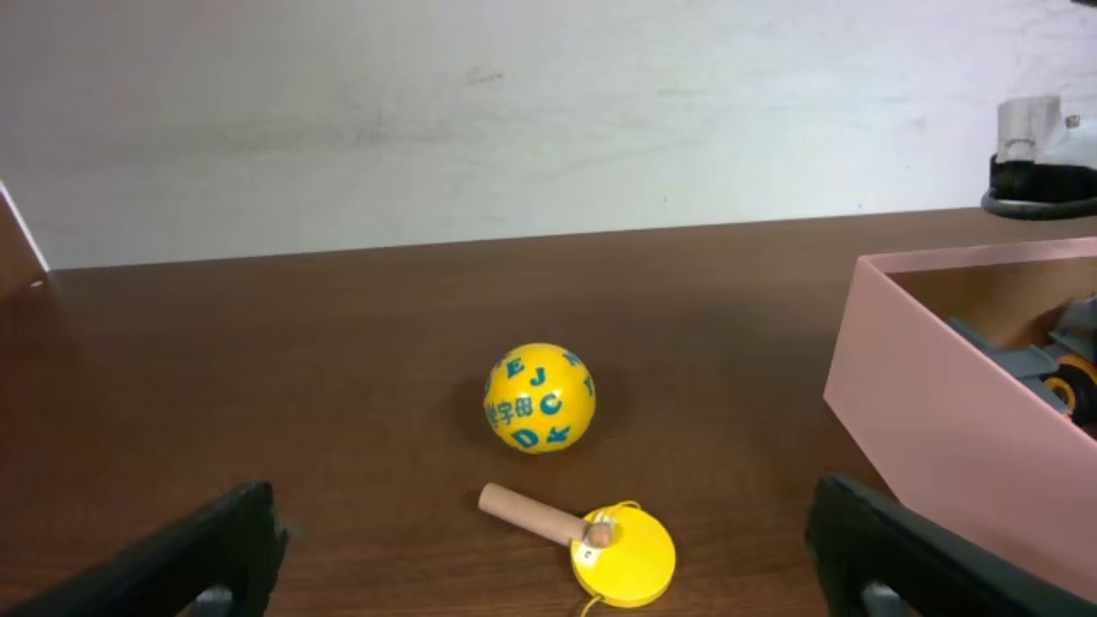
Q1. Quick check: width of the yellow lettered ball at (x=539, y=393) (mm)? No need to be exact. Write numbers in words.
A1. sixty-one millimetres

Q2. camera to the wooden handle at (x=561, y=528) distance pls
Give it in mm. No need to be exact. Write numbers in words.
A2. two hundred seventy-five millimetres

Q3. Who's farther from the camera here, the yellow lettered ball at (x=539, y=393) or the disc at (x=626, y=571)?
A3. the yellow lettered ball

